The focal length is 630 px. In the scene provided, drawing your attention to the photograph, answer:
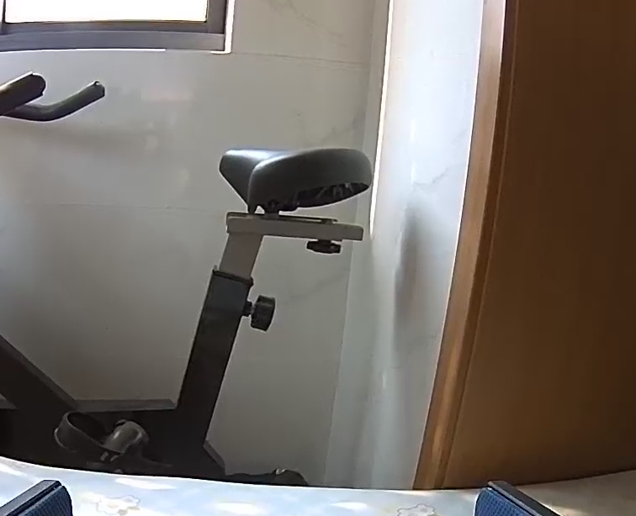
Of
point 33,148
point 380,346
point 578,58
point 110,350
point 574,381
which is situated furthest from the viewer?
point 110,350

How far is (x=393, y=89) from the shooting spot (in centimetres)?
100.6

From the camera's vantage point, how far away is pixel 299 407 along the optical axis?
129.6 centimetres

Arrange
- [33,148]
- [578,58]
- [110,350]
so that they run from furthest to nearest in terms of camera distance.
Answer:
[110,350], [33,148], [578,58]

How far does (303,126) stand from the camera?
46.03 inches

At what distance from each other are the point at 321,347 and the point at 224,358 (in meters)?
0.356

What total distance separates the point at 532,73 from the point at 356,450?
768 millimetres

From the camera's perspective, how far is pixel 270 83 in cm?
114.3

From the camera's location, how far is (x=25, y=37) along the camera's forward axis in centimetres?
113.5

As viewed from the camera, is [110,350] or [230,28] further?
[110,350]

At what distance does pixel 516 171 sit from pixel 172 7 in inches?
35.45

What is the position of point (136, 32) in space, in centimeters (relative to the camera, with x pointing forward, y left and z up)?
(118.7, 35.7, 46.7)

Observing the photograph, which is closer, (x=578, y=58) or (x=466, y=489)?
(x=578, y=58)

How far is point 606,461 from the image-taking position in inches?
28.61

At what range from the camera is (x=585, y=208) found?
632mm

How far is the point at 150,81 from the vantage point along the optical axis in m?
1.109

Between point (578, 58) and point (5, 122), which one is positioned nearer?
point (578, 58)

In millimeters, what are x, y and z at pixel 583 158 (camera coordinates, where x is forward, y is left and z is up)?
(618, -279, 111)

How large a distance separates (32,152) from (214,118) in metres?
0.355

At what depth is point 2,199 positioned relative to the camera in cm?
111.3

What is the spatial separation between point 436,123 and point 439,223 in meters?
0.135

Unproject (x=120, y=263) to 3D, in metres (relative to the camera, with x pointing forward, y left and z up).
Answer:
(1.179, 0.380, -0.006)

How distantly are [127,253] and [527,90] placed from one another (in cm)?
83.4
